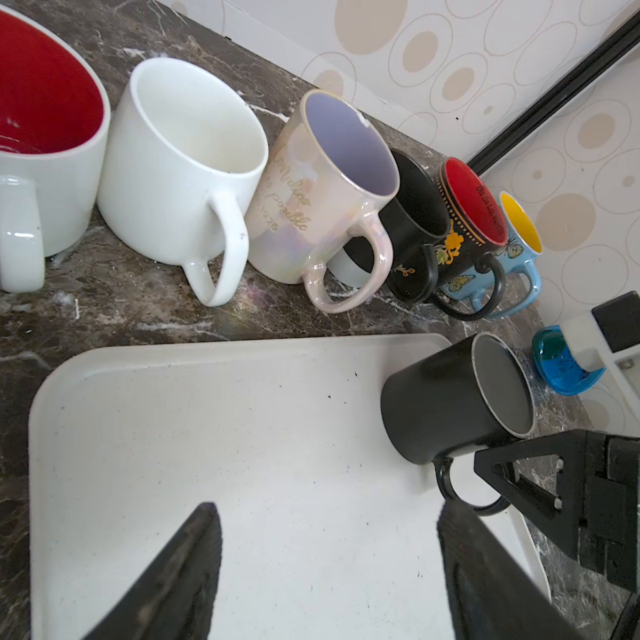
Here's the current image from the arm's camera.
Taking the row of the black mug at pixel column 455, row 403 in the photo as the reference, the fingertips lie below it.
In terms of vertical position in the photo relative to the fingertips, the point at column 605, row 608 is further down.
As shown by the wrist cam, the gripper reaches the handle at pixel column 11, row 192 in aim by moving up.
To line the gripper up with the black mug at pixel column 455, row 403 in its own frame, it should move 3.6 inches right and 3.1 inches down.
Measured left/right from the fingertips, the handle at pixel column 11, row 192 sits 5.2 inches left.
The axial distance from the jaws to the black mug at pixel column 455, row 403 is 5.7 inches.
